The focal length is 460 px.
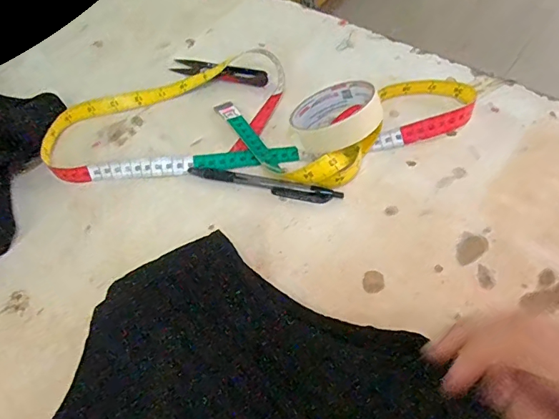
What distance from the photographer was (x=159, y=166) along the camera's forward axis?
1.422 ft

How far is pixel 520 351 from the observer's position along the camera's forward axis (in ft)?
0.65

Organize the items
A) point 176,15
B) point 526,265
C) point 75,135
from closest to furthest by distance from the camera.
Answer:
point 526,265 → point 75,135 → point 176,15

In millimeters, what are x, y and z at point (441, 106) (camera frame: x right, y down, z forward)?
(161, -102, 456)

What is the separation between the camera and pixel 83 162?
1.454 feet

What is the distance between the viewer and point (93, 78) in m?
0.52

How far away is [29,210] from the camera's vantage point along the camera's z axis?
422 millimetres

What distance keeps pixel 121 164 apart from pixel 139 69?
0.492 ft

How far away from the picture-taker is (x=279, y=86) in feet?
1.59

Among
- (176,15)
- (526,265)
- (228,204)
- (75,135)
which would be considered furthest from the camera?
(176,15)

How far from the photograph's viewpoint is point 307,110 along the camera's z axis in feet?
1.49

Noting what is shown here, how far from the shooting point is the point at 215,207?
407mm

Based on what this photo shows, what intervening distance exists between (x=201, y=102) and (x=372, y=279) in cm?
26.0

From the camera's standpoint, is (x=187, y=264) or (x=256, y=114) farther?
(x=256, y=114)

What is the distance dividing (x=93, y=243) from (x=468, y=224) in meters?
0.32

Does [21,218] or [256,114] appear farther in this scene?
[256,114]

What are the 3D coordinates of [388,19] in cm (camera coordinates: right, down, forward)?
(44.3, -77.1, 186.9)

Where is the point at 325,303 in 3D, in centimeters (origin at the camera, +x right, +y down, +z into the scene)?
(3.5, 7.1, 34.8)

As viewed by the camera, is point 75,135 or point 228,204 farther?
point 75,135

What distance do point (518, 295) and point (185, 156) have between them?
308 millimetres

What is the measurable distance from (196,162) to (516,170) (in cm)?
28.9

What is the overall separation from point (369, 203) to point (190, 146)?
0.18m

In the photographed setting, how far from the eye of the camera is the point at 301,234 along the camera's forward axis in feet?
1.26
